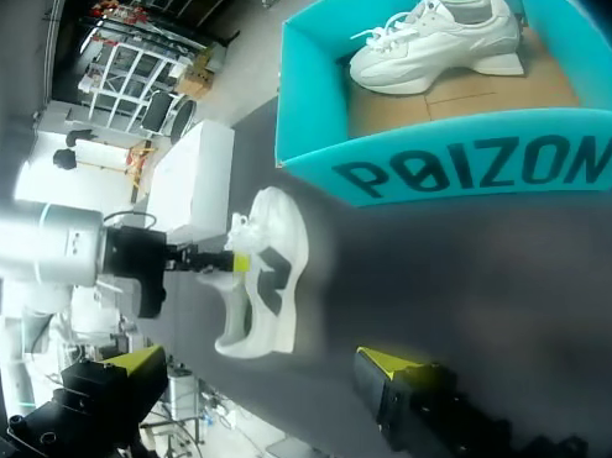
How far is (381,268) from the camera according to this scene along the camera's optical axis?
0.338 metres

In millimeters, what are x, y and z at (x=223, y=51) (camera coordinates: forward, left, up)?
(2836, 990, 2475)

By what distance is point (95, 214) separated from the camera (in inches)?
8.91

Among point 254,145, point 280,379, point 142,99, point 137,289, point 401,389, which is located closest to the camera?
point 401,389

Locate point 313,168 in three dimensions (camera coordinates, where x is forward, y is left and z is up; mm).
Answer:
(265, -9, 62)

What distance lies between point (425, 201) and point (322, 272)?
0.188 m

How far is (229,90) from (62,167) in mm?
3347

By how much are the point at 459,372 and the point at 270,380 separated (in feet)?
1.091

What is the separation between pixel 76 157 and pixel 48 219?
5008mm

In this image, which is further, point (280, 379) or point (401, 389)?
point (280, 379)

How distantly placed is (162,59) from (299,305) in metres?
3.829

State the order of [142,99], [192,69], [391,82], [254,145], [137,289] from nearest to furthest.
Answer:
[137,289]
[391,82]
[254,145]
[192,69]
[142,99]

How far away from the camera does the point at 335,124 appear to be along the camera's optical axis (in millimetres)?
373

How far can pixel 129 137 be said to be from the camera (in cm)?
399.4

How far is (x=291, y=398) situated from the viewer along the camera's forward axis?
1.256 feet

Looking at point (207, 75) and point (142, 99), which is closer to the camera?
point (207, 75)

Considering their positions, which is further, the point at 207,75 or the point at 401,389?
the point at 207,75

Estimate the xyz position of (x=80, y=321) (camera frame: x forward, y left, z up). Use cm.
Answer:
(279.0, 351.6, -139.7)

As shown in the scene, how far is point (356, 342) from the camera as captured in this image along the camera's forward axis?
0.336 m

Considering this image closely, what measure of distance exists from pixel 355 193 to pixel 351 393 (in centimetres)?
27.7

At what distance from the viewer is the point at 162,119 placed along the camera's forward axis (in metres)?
1.696

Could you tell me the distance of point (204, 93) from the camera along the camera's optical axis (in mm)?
2906

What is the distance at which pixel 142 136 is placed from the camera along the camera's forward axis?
4.083 meters
